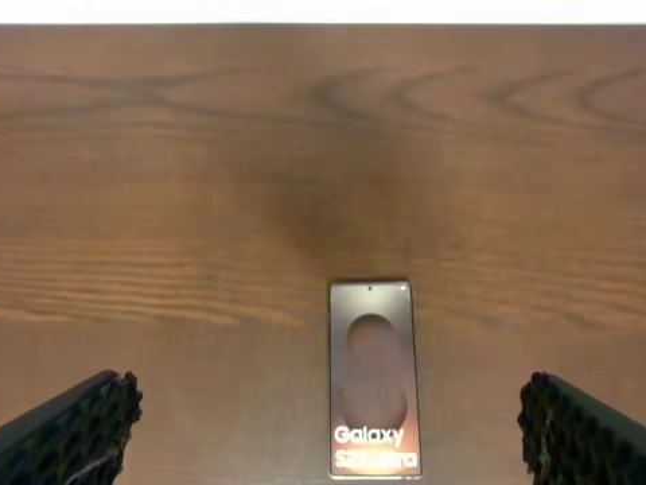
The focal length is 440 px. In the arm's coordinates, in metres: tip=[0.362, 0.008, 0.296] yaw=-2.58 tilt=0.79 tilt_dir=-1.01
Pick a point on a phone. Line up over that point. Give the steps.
Phone: at (374, 438)
Where the gripper would land: (327, 396)
Offset right in the image ~ 0.040 m
Offset up in the image ~ -0.034 m
Image right, in the arm's axes = (cos(yaw), sin(yaw)) = (cos(-2.58), sin(-2.58)) = (-0.846, -0.533)
Image up, in the arm's axes = (-sin(yaw), cos(yaw)) = (0.533, -0.846)
Move = offset right * image right + offset up * image up = 0.040 * (-0.846, -0.533) + (-0.034) * (0.533, -0.846) = (-0.052, 0.007) m
Goal = tip + move = (0.362, 0.008) + (-0.052, 0.007) = (0.310, 0.015) m
Length of the move = sqrt((-0.052)**2 + 0.007**2) = 0.052 m
Lined up to begin with (within 0.02 m)? 0.052 >= 0.02, so no
